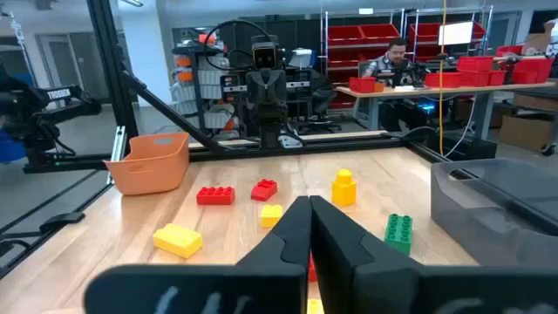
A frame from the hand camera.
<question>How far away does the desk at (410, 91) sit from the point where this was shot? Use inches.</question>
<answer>The camera is 90 in from the desk at (410, 91).</answer>
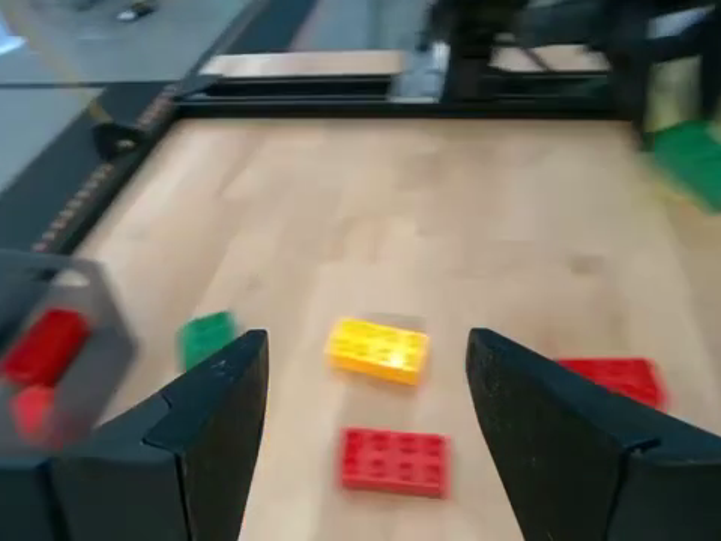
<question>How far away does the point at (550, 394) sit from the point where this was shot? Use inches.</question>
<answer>The camera is 3 in from the point at (550, 394).</answer>
